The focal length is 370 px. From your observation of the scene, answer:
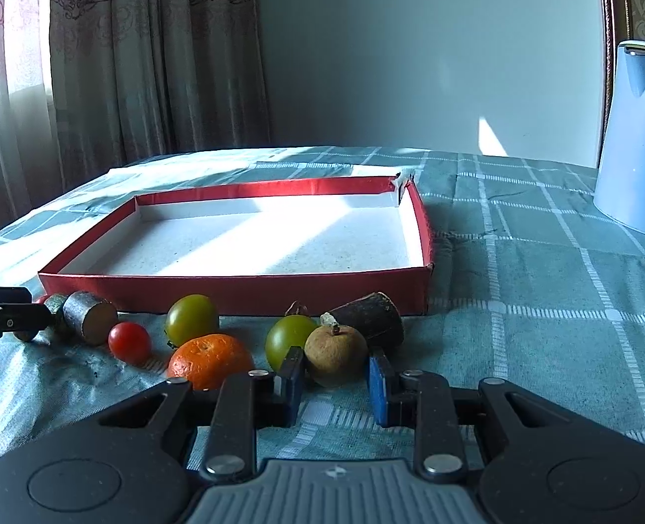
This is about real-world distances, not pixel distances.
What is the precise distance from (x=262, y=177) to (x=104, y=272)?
11.69 inches

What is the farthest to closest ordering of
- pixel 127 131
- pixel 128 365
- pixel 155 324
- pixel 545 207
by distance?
1. pixel 127 131
2. pixel 545 207
3. pixel 155 324
4. pixel 128 365

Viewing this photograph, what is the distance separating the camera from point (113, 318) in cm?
22.6

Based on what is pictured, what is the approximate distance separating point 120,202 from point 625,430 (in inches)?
25.35

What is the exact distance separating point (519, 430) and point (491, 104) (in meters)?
1.126

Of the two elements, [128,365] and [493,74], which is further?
[493,74]

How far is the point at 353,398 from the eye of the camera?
0.175m

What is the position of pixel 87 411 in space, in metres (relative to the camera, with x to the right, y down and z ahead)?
(-0.130, 0.081, 0.162)

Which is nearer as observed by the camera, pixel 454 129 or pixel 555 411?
pixel 555 411

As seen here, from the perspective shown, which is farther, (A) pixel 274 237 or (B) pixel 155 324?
(A) pixel 274 237

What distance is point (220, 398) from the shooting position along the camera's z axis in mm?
81

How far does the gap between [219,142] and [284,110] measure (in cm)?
28.4

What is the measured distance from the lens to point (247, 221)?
386 mm

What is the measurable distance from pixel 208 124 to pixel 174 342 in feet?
3.984

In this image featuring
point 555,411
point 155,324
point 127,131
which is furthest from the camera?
point 127,131

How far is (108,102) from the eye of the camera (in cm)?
91.0

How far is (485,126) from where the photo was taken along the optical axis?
0.997 meters

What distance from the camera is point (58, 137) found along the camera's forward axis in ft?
2.594

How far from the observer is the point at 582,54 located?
70.7 centimetres

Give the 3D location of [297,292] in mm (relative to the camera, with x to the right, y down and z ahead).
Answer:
(-16, 19, 228)

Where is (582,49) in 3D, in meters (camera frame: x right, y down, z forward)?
(0.702, -0.588, 0.701)

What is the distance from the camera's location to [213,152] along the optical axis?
77.2 cm

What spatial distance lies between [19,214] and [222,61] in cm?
89.1
